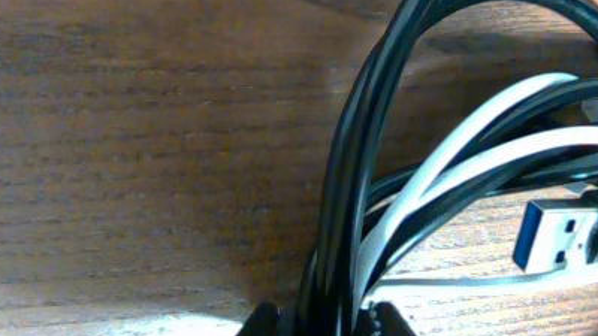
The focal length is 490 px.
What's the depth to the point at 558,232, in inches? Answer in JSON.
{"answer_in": 3.1}
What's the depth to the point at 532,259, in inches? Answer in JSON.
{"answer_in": 3.1}
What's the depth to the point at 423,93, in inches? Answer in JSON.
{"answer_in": 3.7}
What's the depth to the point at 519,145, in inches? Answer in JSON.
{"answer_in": 3.3}
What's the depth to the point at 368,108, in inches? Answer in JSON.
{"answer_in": 3.0}
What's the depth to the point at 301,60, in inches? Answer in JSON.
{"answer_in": 3.4}
